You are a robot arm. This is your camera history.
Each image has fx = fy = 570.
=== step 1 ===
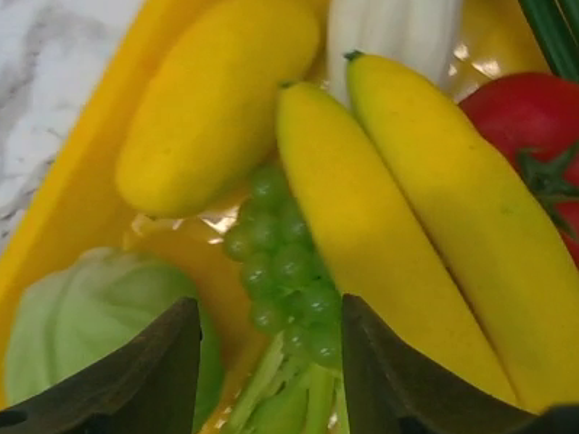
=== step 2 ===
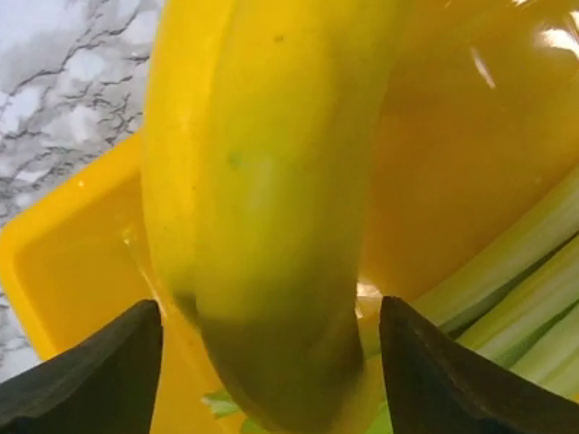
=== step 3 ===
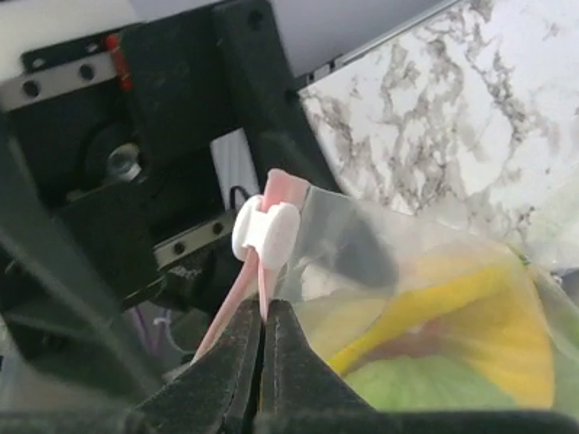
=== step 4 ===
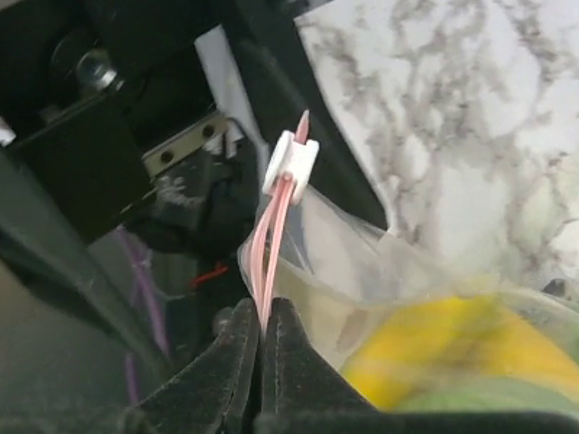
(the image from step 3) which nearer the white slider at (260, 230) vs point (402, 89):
the white slider at (260, 230)
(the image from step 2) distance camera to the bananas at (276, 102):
102 millimeters
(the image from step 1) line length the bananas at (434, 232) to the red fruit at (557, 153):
59 millimeters
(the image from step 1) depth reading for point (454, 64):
271 millimeters
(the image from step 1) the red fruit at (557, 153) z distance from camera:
205 millimeters
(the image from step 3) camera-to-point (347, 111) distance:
607 millimeters
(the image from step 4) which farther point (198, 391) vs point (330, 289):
point (330, 289)
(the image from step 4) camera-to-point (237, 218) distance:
513 millimeters
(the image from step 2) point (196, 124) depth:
116 millimeters
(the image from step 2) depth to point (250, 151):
105 millimeters
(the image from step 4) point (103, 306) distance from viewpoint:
155 millimeters
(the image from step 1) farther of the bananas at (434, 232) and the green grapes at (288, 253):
the green grapes
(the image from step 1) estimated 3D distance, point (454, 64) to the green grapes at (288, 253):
122 millimeters
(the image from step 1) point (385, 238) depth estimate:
187 millimeters
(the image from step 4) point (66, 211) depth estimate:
198 millimeters
